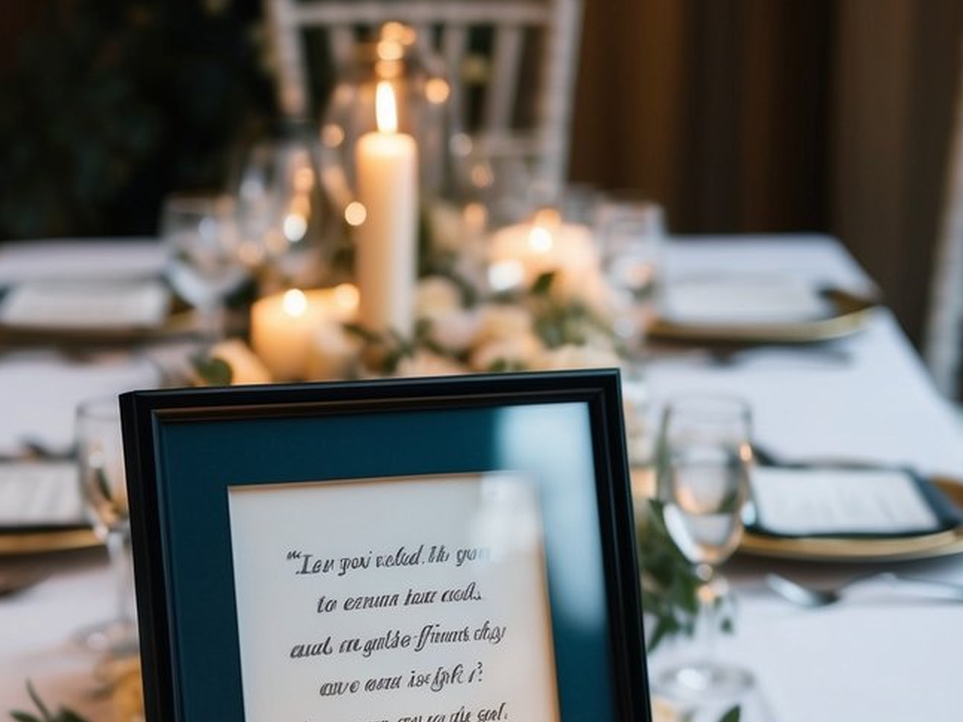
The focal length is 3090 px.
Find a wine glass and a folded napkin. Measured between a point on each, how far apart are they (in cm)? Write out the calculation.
Wine glass: pixel (704, 523), depth ≈ 257.1 cm
Folded napkin: pixel (847, 502), depth ≈ 295.9 cm
Offset in the image plane ≈ 18.0 cm
Depth offset = 295.9 − 257.1 = 38.8 cm
Straight-line distance = √(offset in the image plane² + depth offset²) = √(18.0² + 38.8²) = 42.8 cm
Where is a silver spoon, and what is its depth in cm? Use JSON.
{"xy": [884, 584], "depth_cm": 280.5}
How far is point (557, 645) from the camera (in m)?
1.936
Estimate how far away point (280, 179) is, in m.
3.634
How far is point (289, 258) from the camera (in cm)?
362.6
